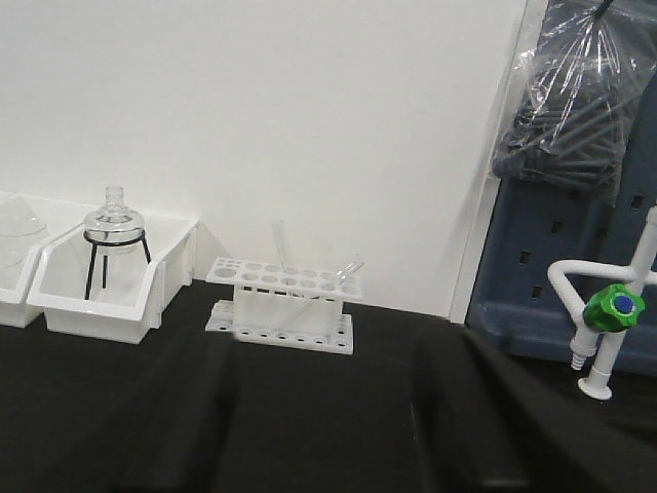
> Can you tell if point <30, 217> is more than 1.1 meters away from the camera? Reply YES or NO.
NO.
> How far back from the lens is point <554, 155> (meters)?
0.68 meters from the camera.
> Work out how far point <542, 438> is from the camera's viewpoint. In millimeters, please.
Roughly 73 millimeters from the viewpoint.
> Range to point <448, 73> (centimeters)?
I'd estimate 73 centimeters.
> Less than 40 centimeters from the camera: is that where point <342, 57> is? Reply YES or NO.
NO.
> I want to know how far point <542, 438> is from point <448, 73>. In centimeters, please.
Roughly 72 centimeters.
